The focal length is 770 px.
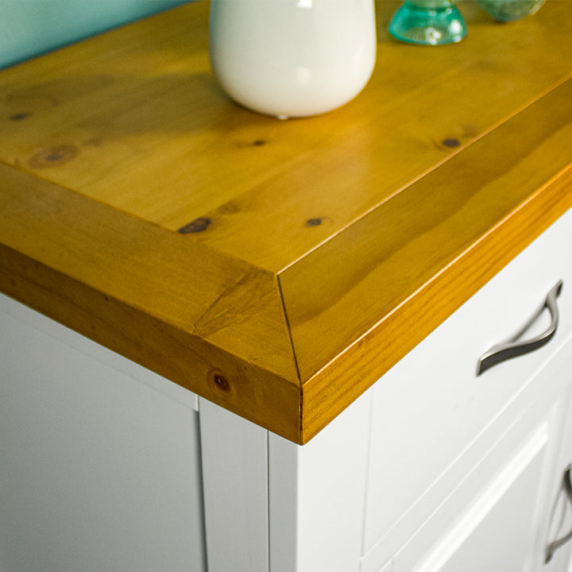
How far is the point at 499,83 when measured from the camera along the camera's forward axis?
2.20ft

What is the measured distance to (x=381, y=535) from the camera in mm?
524

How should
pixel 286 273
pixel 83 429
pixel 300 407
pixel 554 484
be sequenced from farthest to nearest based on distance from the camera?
pixel 554 484 > pixel 83 429 > pixel 286 273 > pixel 300 407

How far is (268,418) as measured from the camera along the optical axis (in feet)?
1.24

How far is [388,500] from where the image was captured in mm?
511

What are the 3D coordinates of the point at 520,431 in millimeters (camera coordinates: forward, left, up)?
(732, -222, -138)

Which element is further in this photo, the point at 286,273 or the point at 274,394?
the point at 286,273

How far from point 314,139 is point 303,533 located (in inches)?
11.5

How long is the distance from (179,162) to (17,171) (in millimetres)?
110

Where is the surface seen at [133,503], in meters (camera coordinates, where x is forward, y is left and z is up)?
(0.53, 0.10, -0.15)

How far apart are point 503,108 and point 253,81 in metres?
0.20

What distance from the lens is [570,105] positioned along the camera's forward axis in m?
0.63

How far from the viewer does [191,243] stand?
0.46 m

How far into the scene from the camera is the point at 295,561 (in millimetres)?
430

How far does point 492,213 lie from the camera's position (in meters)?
0.49

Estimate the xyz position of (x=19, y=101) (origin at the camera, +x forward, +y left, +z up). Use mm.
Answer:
(637, 219, 152)

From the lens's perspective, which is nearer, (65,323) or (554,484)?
(65,323)

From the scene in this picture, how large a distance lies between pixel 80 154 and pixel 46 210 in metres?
0.08

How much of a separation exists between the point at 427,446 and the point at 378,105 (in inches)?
11.0

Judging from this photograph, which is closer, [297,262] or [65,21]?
[297,262]

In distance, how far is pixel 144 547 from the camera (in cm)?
55

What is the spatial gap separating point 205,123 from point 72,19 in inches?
10.7

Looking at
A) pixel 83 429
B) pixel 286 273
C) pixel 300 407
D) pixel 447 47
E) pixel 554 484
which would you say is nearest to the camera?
pixel 300 407
